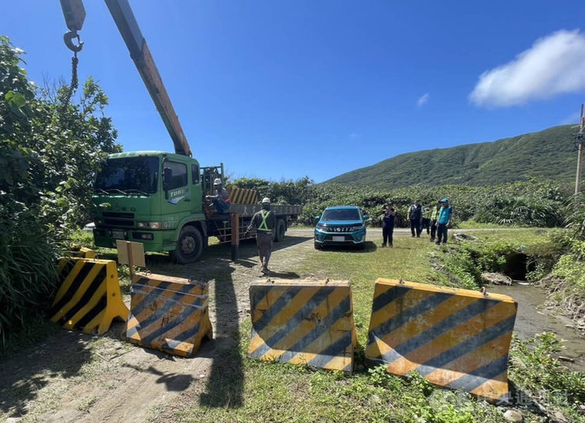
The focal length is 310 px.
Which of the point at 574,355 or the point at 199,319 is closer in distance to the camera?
the point at 199,319

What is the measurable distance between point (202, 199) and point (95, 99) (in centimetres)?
460

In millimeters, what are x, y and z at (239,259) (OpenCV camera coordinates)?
(-1508, 1380, 8807)

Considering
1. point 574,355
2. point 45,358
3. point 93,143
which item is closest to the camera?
point 45,358

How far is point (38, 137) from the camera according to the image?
5.33 m

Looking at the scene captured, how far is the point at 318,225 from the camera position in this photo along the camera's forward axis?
10.8m

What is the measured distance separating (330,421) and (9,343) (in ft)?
12.8

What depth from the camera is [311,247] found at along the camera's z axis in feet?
37.4

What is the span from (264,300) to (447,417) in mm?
1995

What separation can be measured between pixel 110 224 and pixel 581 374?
8.39 metres

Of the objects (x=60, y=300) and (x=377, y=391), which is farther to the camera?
(x=60, y=300)

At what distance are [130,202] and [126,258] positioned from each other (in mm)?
2617

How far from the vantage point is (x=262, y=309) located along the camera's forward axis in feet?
11.6

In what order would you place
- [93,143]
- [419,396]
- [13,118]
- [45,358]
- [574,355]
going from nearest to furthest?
1. [419,396]
2. [45,358]
3. [13,118]
4. [574,355]
5. [93,143]

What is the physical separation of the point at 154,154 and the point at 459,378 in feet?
22.0

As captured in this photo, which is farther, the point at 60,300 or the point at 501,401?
the point at 60,300

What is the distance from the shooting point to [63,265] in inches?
182

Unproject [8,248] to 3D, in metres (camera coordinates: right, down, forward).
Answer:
(-3.46, 0.45, 3.75)

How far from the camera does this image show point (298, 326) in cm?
338

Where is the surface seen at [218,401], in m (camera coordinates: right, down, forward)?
(-0.63, 1.63, 2.64)

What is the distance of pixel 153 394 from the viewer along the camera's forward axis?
2.79 metres

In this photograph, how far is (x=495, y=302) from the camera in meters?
2.93

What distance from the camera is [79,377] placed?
3.08 metres
